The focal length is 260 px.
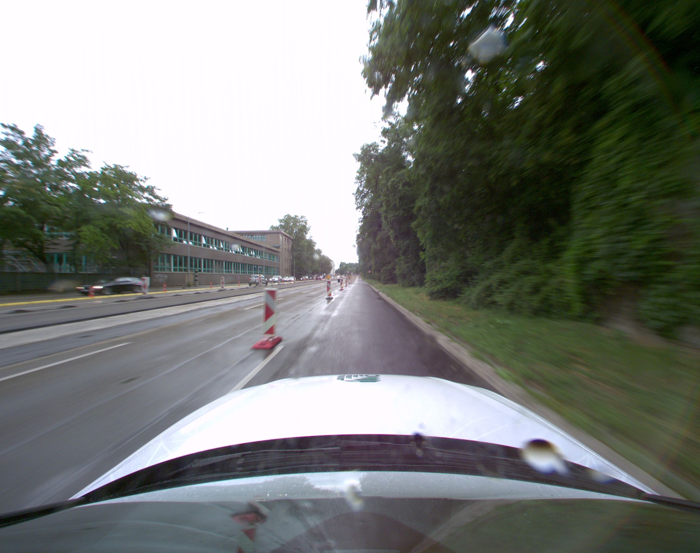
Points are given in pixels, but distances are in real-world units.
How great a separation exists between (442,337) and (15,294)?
104ft

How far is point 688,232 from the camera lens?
4.37 meters

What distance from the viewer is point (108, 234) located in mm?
25206

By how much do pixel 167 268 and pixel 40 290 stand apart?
14590 mm

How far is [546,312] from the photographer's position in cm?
744

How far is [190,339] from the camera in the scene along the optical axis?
6.35 m

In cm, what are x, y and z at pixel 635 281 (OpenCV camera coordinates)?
(564, 14, 526)

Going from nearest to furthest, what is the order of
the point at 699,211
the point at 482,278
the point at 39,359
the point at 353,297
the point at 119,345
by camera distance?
the point at 699,211, the point at 39,359, the point at 119,345, the point at 482,278, the point at 353,297

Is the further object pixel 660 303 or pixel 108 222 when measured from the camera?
pixel 108 222

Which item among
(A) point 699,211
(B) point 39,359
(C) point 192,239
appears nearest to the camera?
(A) point 699,211

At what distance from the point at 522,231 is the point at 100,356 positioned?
39.5 ft

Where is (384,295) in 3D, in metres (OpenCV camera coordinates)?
(2.19, 1.52, 19.30)

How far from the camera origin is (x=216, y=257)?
1927 inches

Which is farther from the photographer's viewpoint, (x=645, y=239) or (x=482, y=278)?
(x=482, y=278)

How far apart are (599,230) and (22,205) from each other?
33.0 m

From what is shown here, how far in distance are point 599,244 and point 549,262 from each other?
2.67 m

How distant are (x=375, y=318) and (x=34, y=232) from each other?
2735cm

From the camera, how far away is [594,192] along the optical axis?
19.8ft

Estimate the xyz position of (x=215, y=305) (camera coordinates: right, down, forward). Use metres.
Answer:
(-7.59, 1.63, 14.22)

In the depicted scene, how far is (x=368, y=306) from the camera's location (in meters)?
13.4

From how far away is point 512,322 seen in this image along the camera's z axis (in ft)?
20.6

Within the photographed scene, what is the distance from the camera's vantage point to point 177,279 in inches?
1506

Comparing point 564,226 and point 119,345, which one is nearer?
point 119,345
